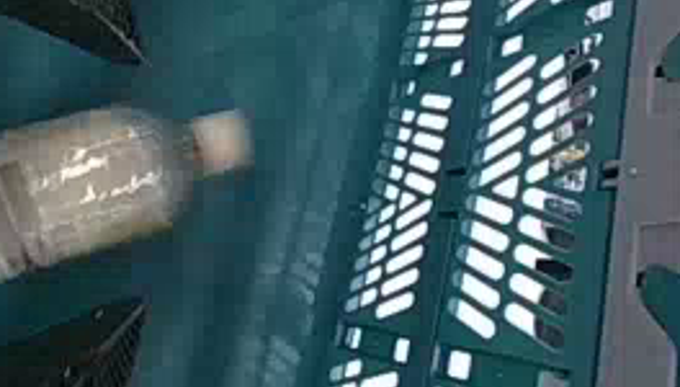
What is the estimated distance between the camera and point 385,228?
360 mm

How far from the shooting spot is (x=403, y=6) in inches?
17.06

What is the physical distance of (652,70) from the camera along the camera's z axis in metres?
0.218

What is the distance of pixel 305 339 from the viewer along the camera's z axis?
1.224ft

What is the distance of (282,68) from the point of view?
0.384m

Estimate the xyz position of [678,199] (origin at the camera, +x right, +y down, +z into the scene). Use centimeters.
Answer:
(12.1, 0.2, 19.5)

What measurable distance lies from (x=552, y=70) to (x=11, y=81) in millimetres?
287

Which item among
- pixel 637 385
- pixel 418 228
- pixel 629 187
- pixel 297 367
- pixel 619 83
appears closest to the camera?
pixel 637 385

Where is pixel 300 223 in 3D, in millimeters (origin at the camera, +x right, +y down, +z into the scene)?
(-27, 20, 379)

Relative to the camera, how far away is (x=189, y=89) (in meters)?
0.354

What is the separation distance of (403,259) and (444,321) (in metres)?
0.057

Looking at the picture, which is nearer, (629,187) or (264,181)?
(629,187)

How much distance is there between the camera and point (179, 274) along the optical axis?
34.1cm

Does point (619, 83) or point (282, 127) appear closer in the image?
point (619, 83)

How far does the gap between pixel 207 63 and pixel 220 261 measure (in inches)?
5.01

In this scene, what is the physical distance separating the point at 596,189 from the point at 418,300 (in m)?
0.118

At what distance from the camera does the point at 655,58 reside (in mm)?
218
